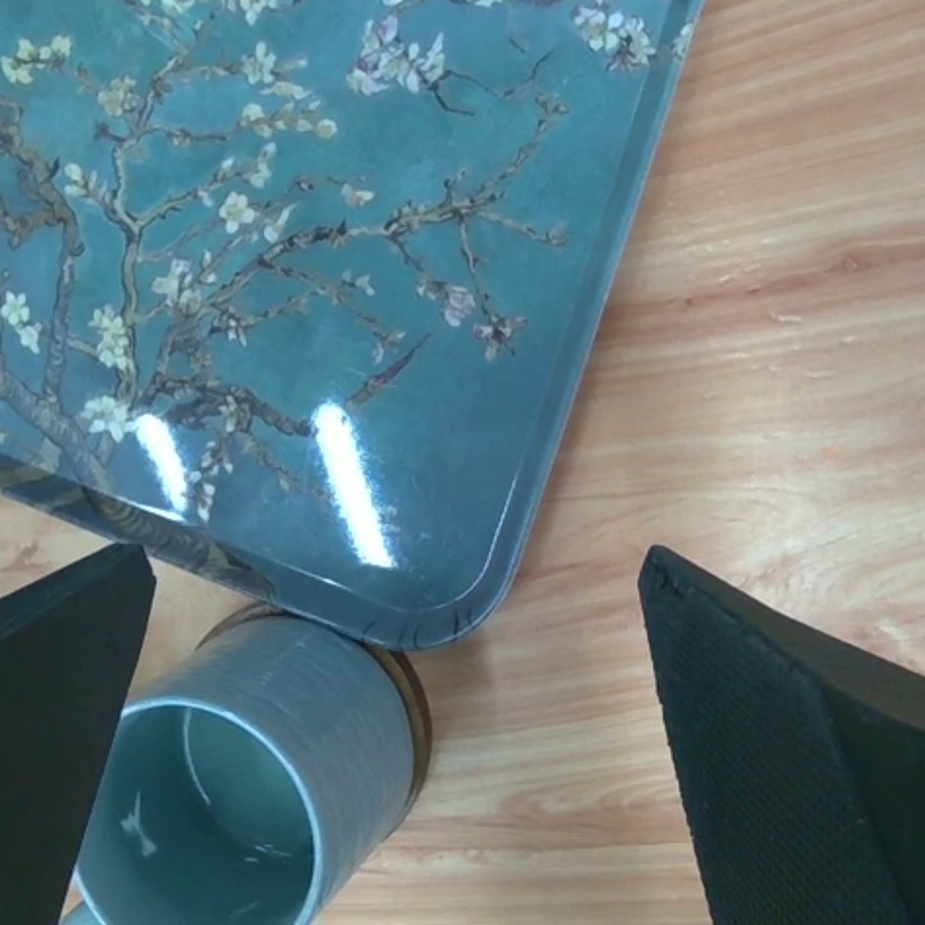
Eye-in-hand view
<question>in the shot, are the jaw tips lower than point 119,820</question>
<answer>no</answer>
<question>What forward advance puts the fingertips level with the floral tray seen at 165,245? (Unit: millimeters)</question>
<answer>206</answer>
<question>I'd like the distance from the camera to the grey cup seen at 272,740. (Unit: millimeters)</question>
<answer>249</answer>
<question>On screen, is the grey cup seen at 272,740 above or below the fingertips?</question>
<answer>below</answer>
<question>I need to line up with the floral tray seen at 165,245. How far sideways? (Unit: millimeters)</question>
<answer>left 99</answer>
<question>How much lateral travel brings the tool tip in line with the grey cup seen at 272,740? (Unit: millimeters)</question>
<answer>left 37</answer>
